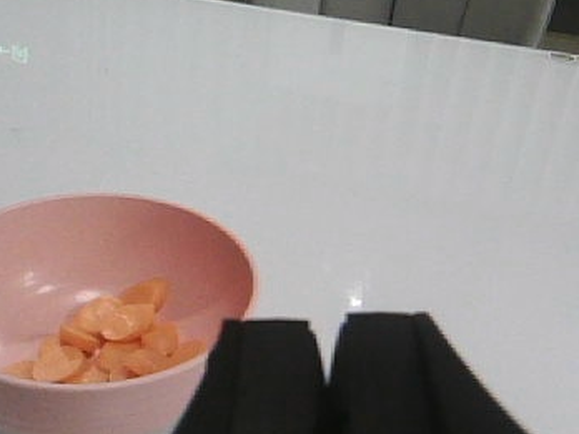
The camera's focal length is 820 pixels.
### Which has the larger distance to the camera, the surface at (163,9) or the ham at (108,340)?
The surface at (163,9) lies farther out.

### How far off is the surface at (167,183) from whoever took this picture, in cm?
I'd estimate 53.9 centimeters.

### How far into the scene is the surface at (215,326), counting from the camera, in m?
Its depth is about 0.384 meters.

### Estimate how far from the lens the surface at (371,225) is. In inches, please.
Approximately 20.6 inches.

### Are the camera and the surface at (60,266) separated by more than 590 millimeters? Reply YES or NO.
NO.

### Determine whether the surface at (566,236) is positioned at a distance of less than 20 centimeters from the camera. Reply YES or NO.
NO.

